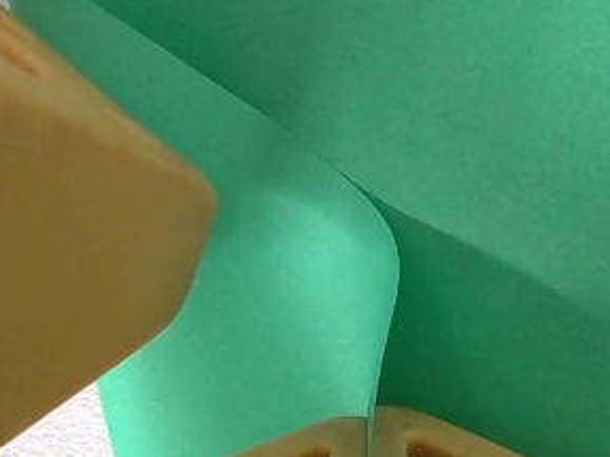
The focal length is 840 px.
<question>Which is the more faraway one, the point at <332, 394> or the point at <49, 364>? Answer in JSON.</question>
<answer>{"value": "point at <332, 394>"}</answer>
<question>Say how far the point at <332, 394> is from the point at <362, 336>. (in millimeters) Answer in JSON.</question>
<answer>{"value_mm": 9}</answer>
<question>Could you estimate how far the point at <362, 336> is from the camera (millimeters)? Answer in JSON.</question>
<answer>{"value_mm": 96}</answer>
